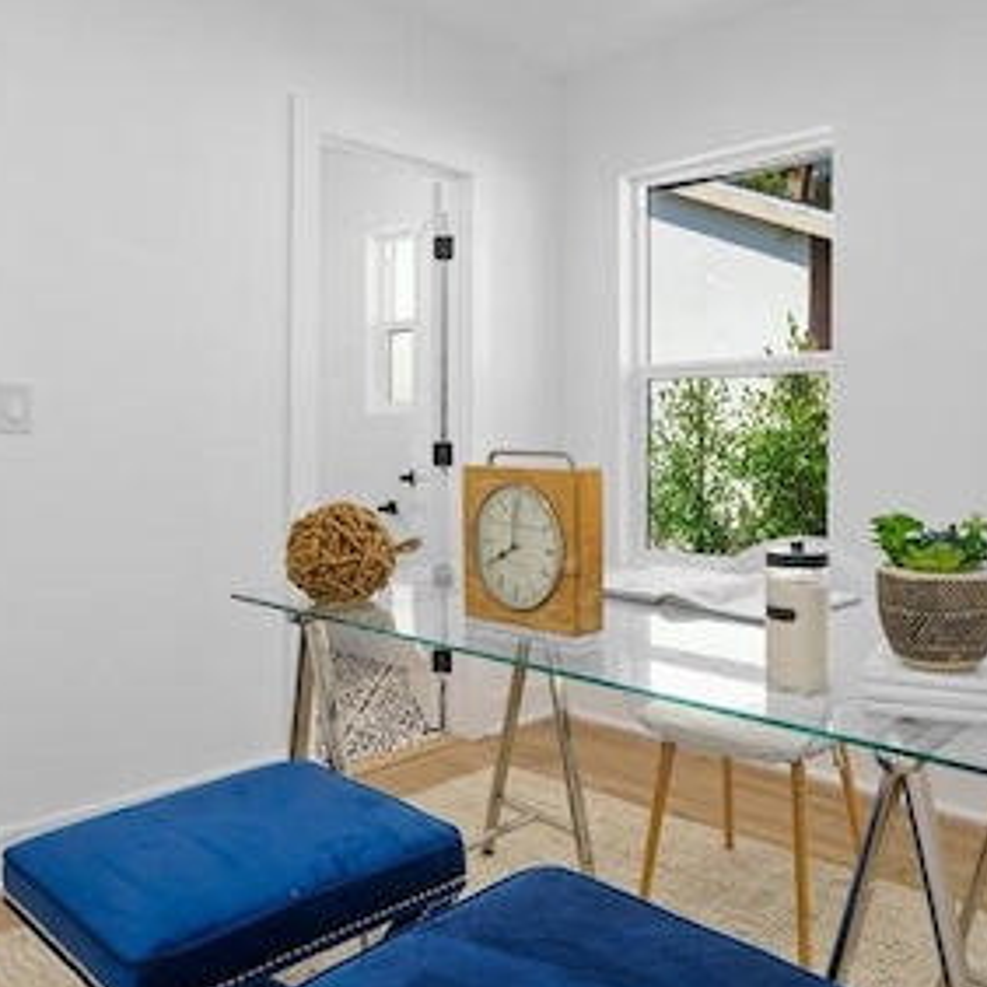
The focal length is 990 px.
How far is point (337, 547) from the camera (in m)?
1.784
